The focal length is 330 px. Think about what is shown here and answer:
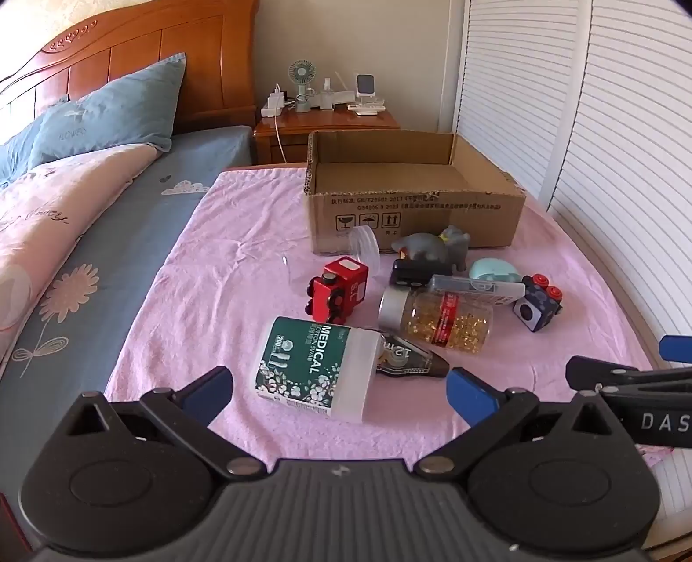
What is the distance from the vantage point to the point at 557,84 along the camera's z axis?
1.894 ft

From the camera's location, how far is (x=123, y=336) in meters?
0.371

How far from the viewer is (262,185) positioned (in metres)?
0.500

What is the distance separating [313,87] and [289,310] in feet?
3.838

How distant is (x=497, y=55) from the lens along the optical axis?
0.819m

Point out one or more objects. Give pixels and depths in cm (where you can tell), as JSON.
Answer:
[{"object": "clear flat box", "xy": [476, 289]}, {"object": "red toy train", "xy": [337, 289], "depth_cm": 25.9}, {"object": "dark toy cube", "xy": [537, 305], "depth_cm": 27.2}, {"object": "correction tape", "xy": [410, 360], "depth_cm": 25.4}, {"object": "wooden nightstand", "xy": [326, 125]}, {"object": "grey figurine", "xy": [436, 250], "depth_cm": 31.3}]

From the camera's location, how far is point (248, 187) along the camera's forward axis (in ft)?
1.630

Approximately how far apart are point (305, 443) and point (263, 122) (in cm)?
106.5

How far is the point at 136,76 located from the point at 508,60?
1.247 m

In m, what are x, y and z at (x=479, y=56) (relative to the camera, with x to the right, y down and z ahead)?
(0.505, -0.853, 0.947)

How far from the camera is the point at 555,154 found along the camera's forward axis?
2.037ft

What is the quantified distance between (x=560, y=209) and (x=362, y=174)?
0.506m

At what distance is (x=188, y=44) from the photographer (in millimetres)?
868

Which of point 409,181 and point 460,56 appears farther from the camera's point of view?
point 460,56

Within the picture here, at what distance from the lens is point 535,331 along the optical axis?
280 mm

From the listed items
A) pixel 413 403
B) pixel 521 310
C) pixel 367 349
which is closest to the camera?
pixel 367 349

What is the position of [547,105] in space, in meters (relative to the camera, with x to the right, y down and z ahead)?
(0.528, -0.464, 0.650)
